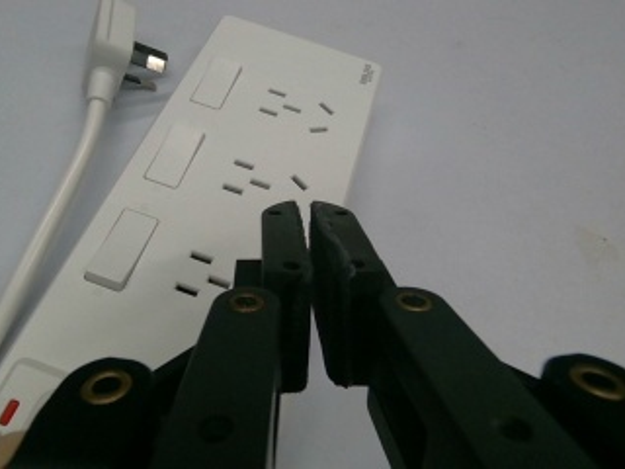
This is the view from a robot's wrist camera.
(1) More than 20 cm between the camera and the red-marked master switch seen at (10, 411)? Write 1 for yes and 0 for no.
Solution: 0
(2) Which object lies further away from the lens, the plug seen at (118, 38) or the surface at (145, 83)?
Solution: The surface at (145, 83)
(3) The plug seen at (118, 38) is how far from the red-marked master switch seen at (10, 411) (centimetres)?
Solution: 15.1 cm
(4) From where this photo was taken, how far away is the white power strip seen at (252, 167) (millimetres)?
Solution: 169 mm
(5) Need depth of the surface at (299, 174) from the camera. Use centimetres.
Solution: 17.1 cm
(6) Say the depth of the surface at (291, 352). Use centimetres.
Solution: 8.2 cm
